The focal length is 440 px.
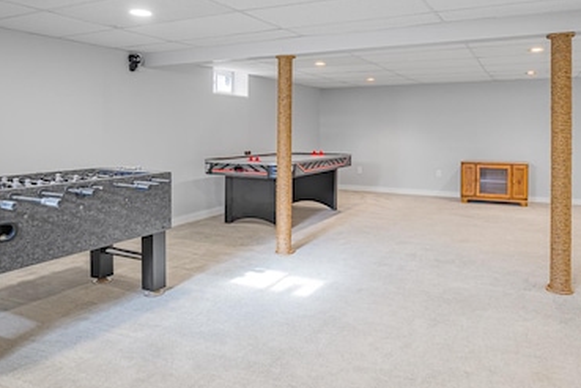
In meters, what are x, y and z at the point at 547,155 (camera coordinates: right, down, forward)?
(4.74, -0.72, 7.70)

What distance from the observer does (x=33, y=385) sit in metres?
2.52

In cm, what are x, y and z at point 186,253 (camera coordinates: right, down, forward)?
(-108, 60, 491)

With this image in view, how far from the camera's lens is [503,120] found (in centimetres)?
803

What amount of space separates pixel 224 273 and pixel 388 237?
224 cm

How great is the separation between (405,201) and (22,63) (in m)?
6.29

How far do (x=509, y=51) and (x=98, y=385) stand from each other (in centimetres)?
516

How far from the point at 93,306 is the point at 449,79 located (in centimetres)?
686

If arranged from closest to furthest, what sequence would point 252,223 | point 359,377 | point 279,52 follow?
point 359,377 < point 279,52 < point 252,223

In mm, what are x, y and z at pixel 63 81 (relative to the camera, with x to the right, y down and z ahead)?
(-2452, -1255, 4901)

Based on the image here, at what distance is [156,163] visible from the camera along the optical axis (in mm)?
6022

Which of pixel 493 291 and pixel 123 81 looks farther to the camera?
pixel 123 81

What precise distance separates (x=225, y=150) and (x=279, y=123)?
246 cm

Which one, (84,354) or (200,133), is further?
(200,133)

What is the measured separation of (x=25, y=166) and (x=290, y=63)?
290cm

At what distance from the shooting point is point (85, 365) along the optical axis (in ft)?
8.84

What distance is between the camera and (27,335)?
10.2 ft

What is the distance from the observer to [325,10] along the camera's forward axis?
11.2 feet

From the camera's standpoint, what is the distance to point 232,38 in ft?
15.1

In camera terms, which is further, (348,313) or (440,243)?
(440,243)

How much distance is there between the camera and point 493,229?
588 centimetres

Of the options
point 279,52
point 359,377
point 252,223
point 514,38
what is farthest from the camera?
point 252,223

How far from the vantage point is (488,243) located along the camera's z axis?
5.15 m
